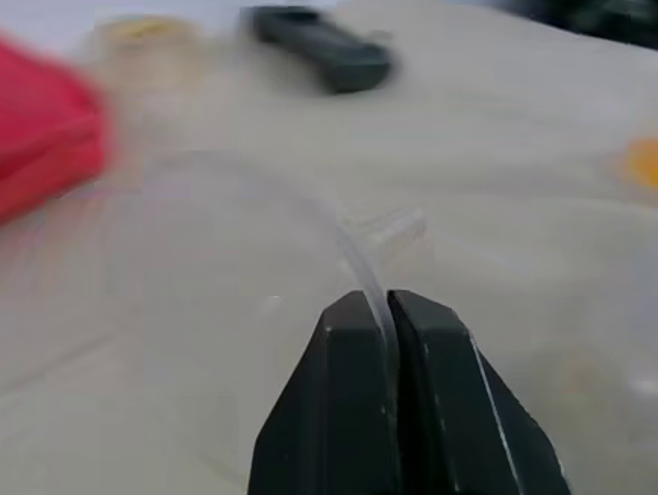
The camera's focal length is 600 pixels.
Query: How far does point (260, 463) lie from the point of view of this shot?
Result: Somewhere near 0.063 m.
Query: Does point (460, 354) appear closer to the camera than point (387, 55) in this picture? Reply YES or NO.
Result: YES
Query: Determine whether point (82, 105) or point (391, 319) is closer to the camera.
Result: Point (391, 319) is closer to the camera.
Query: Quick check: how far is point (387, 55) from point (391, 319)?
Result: I'd say 0.564 m.
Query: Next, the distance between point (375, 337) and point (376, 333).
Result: roughly 0.001 m
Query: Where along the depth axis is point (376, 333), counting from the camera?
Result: Close to 0.075 m.
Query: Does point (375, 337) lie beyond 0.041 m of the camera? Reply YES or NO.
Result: YES
